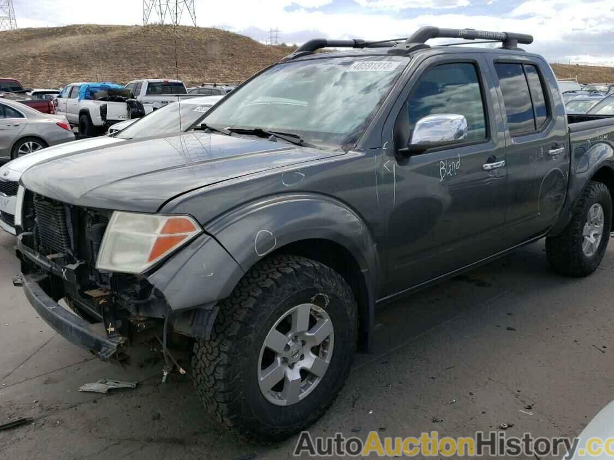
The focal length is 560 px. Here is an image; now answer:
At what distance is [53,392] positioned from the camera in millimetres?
3305

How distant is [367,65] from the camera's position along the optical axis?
3489mm

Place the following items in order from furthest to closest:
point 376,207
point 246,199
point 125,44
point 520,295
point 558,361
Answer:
point 125,44, point 520,295, point 558,361, point 376,207, point 246,199

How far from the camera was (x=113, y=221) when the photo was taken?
246 cm

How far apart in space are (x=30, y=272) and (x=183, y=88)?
16.5 metres

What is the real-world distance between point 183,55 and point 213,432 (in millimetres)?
54613

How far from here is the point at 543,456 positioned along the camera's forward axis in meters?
2.70

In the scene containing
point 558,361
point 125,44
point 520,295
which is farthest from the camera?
point 125,44

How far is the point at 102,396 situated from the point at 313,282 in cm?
151

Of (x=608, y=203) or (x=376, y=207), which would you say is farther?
(x=608, y=203)

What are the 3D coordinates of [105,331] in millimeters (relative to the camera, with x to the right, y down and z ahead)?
(-899, 454, 2516)

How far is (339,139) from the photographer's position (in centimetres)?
311

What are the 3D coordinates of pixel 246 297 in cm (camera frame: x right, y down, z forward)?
(-26, 30, 247)

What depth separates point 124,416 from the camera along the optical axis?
3.05 metres

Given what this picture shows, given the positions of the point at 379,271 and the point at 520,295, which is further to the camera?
the point at 520,295

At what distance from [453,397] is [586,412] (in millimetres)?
710

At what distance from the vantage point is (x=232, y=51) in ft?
189

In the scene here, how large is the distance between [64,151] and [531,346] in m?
4.60

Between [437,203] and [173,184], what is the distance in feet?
5.30

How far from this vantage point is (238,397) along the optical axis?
249cm

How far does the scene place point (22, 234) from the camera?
3.18 m

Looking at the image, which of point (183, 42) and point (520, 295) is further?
point (183, 42)

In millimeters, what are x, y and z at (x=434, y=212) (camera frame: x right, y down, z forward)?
(766, -104, 3335)
